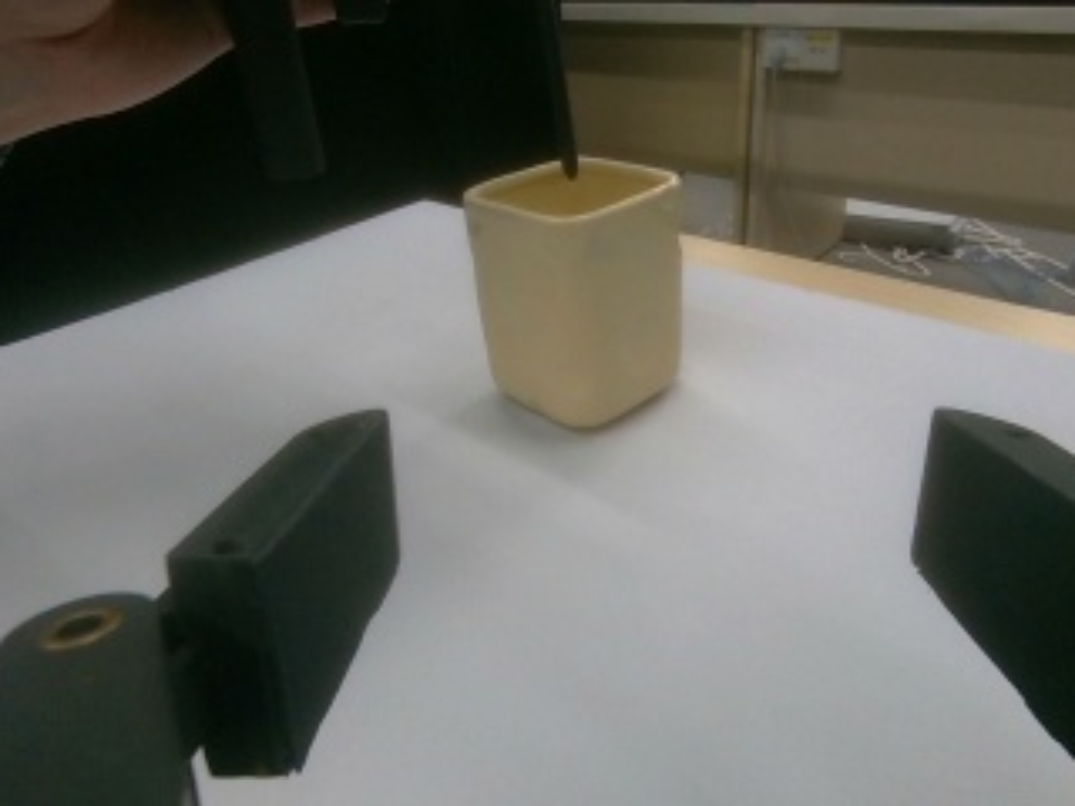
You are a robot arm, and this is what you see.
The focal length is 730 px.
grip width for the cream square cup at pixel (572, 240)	9.5 cm
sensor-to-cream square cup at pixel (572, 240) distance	30.1 cm
